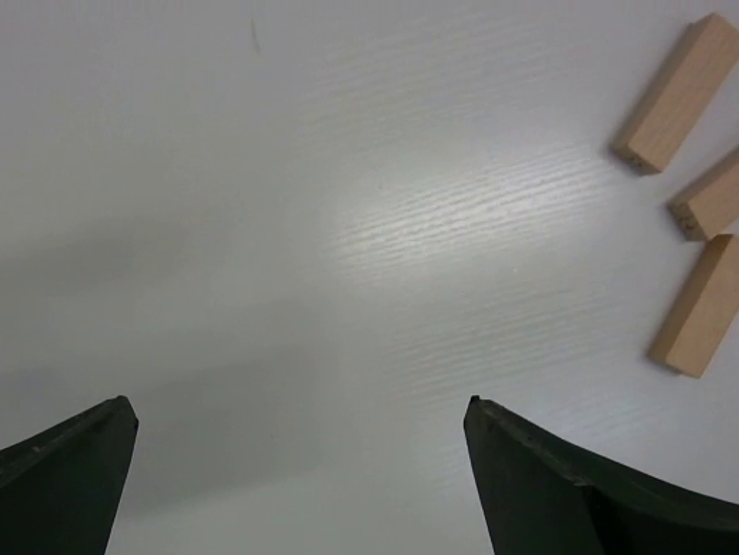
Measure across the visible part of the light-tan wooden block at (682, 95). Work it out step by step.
Physical size ≈ 2.9 cm
Edges: (656, 77), (704, 110)
Size in the image = √((704 - 656)² + (110 - 77)²) = 58 px
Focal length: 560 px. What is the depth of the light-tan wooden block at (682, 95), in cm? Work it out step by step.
Distance = focal length · physical size / size in the image = 560 · 2.9 / 58 = 28.0 cm
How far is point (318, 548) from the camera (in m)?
0.31
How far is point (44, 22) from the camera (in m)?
0.25
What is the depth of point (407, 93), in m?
0.27
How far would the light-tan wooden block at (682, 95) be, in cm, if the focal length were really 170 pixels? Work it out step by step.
Distance = focal length · physical size / size in the image = 170 · 2.9 / 58 = 8.5 cm
